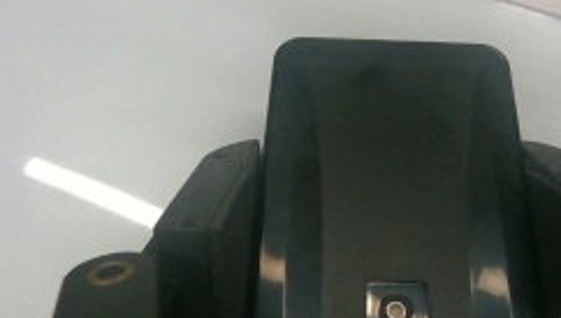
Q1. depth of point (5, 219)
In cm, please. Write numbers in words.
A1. Twelve centimetres

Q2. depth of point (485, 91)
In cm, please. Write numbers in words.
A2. Nine centimetres

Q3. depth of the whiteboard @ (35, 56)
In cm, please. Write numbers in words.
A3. Fifteen centimetres

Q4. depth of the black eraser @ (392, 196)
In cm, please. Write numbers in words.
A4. Eight centimetres

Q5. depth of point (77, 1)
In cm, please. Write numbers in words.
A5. Sixteen centimetres

